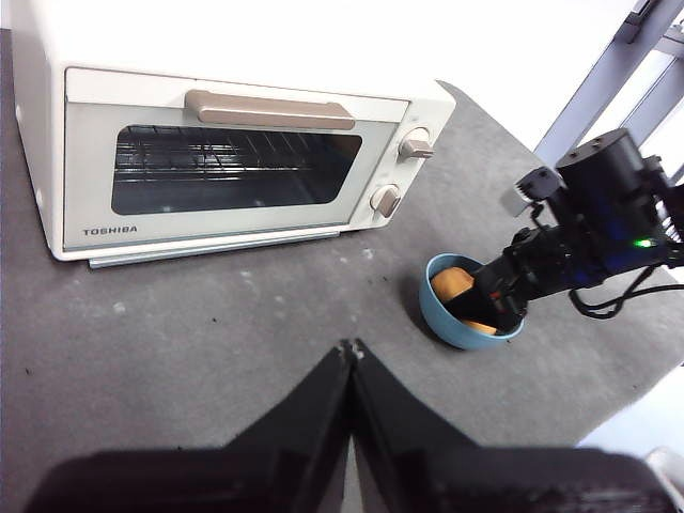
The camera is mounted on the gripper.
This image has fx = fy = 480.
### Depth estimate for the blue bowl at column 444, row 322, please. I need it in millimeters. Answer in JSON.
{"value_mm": 507}

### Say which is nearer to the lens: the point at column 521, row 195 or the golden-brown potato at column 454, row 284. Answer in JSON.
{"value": "point at column 521, row 195"}

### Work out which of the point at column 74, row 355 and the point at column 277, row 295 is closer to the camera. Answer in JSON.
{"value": "point at column 74, row 355"}

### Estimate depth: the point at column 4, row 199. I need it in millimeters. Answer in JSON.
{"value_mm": 455}

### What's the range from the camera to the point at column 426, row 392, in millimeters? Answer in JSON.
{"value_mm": 483}

